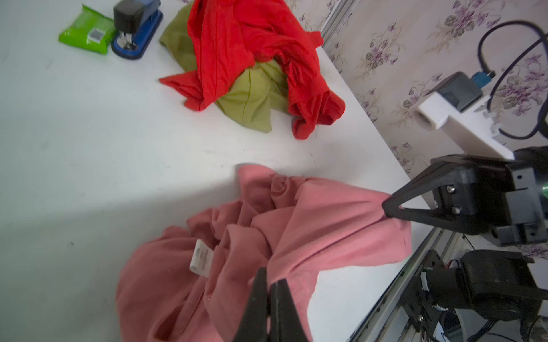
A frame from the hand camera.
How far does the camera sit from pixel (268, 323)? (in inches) 2.9 in
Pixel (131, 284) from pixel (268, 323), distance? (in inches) 5.9 in
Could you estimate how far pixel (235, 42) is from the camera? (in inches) 11.5 in
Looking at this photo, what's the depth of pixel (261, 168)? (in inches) 12.4 in
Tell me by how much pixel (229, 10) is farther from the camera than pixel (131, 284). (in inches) 5.1 in
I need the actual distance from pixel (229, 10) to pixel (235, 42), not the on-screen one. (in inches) 1.7 in
